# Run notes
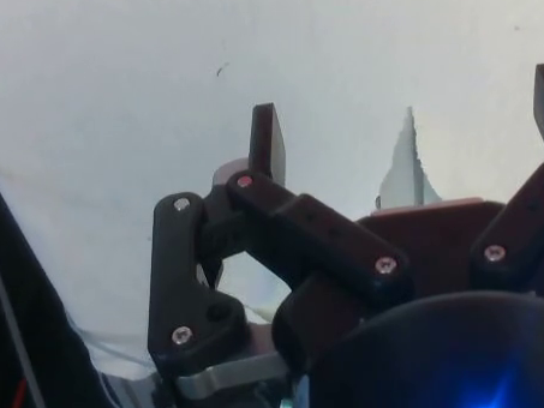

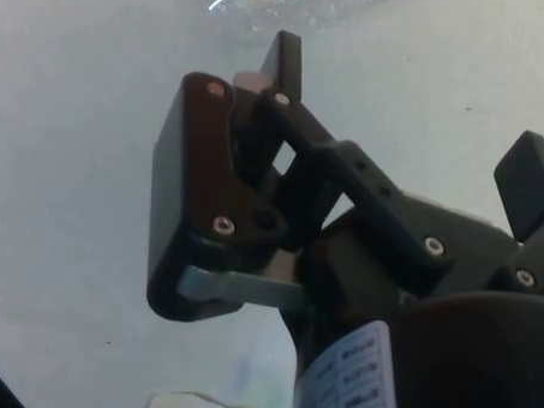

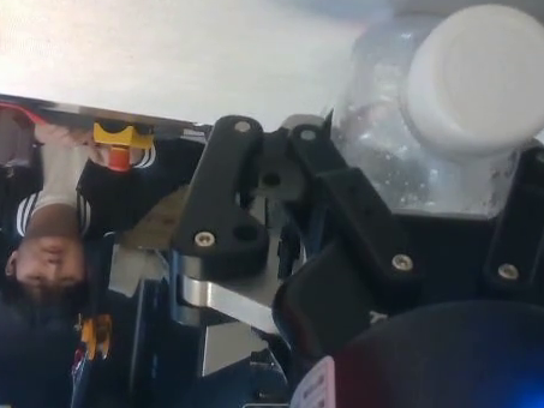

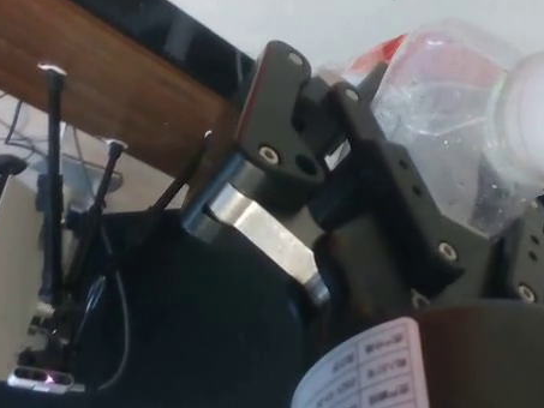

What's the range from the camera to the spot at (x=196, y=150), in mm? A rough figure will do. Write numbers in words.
one thousand two hundred seventy-two millimetres
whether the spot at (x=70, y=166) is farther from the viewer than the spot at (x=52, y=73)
yep
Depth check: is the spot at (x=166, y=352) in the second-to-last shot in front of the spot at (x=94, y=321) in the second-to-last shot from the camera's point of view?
nope
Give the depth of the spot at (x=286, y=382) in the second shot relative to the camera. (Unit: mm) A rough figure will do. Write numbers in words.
six hundred seventy-one millimetres
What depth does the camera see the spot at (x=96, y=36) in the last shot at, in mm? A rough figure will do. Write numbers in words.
nine hundred seventy-four millimetres
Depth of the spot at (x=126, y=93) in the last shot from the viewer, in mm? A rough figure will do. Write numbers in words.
one thousand one hundred fifteen millimetres
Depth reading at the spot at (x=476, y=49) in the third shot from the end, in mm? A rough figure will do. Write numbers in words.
four hundred fifty-seven millimetres
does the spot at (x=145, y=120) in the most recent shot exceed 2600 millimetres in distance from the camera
nope
